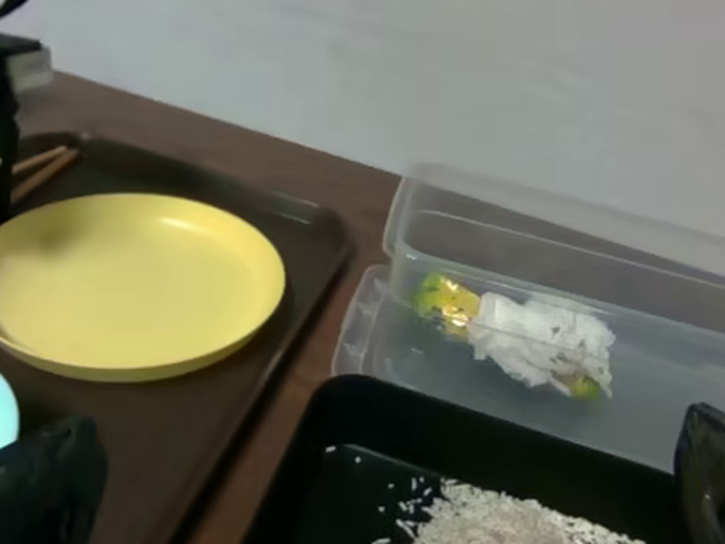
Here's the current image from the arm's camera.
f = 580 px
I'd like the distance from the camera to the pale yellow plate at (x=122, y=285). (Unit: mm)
Estimated at 372 millimetres.

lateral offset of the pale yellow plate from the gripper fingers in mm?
From here, 166 millimetres to the left.

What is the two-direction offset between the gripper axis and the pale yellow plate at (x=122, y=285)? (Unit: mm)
You'd move 166 millimetres to the left and 105 millimetres down.

